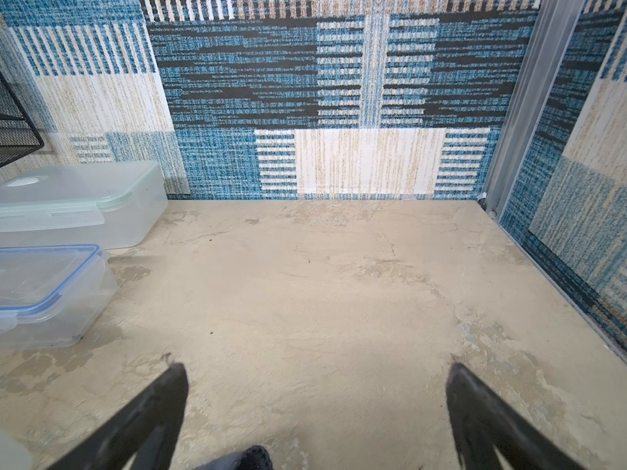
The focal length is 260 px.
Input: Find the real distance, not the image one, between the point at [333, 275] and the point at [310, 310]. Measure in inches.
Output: 2.2 inches.
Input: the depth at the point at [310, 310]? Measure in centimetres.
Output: 28.1 centimetres.
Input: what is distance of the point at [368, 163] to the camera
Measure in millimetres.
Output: 482 millimetres.
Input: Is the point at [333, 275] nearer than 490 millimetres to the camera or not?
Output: Yes.
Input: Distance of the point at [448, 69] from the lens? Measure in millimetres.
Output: 401 millimetres.
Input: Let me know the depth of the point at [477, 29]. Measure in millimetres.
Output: 375 millimetres.
